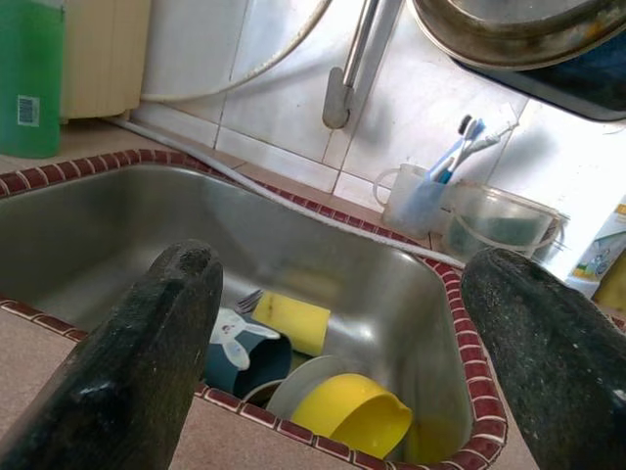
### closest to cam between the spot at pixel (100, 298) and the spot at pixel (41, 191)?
The spot at pixel (41, 191)

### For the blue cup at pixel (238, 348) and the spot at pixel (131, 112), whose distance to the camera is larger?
The spot at pixel (131, 112)

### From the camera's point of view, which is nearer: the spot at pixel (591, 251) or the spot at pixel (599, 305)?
The spot at pixel (591, 251)

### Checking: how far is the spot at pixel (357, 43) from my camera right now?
47.8 centimetres

